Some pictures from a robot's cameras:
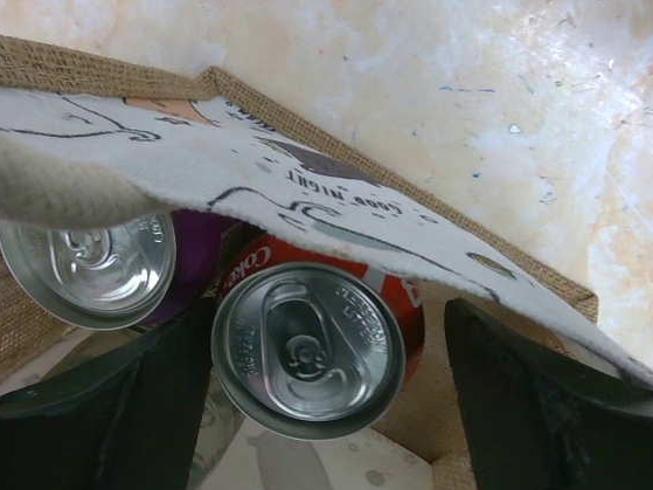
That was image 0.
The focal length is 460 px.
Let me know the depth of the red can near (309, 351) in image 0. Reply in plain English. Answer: That's 121 mm.
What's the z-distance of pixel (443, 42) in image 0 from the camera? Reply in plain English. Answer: About 202 mm.
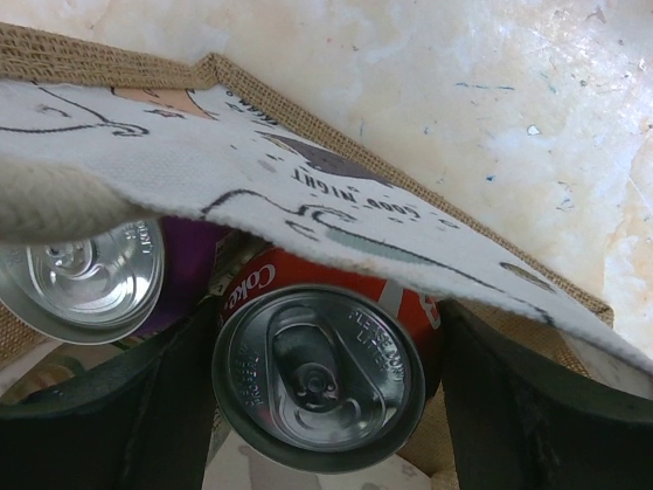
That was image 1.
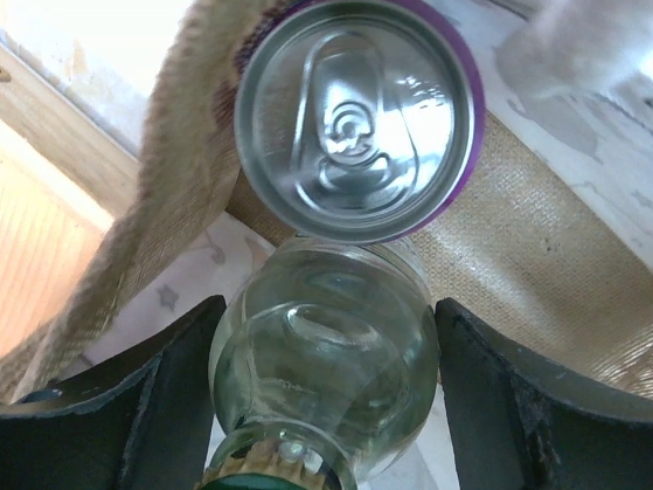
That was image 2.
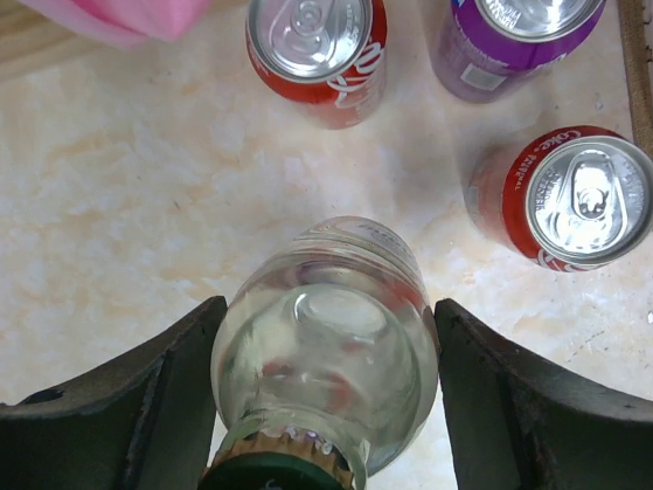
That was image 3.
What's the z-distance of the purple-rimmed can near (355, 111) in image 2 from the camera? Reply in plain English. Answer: 111 mm or so.
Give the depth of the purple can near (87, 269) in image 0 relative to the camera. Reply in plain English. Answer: Roughly 127 mm.
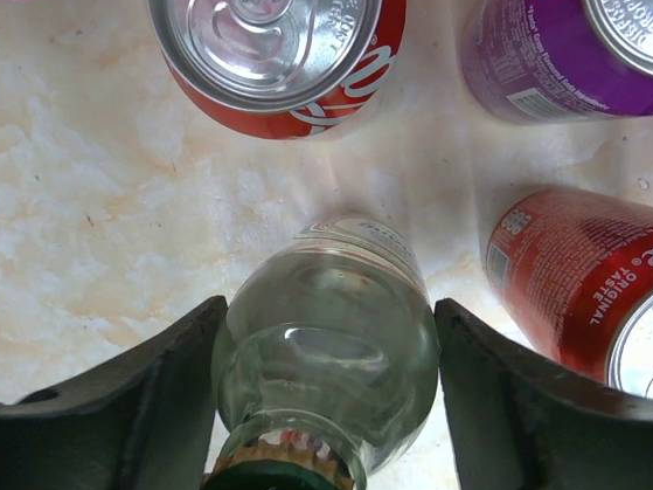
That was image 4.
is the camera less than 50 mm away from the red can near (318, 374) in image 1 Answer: No
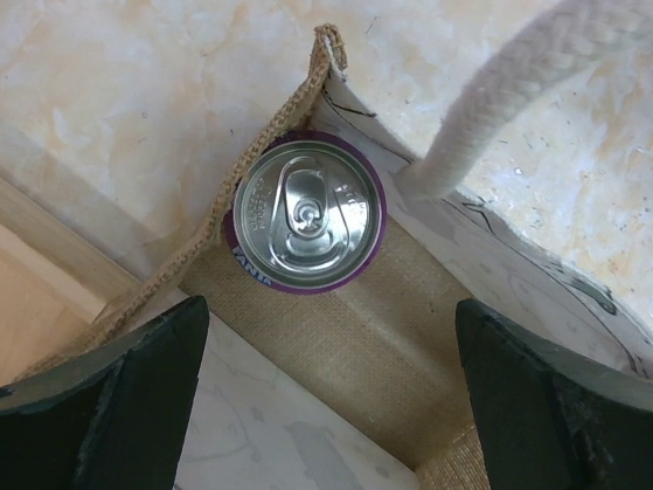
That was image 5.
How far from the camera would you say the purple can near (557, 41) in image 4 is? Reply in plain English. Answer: The camera is 109 mm from the purple can near (557, 41) in image 4.
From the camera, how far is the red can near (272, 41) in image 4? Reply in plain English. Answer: Around 105 mm.
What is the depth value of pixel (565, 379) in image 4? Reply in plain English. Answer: Roughly 83 mm from the viewpoint.
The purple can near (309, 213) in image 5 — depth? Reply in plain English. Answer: About 166 mm.
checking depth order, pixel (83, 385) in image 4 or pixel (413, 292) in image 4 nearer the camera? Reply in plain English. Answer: Pixel (83, 385) in image 4 is closer.
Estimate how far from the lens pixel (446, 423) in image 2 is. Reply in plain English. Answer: 256 mm, roughly.
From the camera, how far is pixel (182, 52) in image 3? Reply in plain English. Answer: It's roughly 319 mm from the lens.
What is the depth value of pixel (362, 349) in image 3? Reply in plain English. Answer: Its depth is about 106 mm.
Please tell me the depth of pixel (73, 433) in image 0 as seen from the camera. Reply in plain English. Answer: 66 mm or so.
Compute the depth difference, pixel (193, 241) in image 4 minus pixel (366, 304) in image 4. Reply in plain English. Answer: Estimated 125 mm.
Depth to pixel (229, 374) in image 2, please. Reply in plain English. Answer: Around 109 mm.
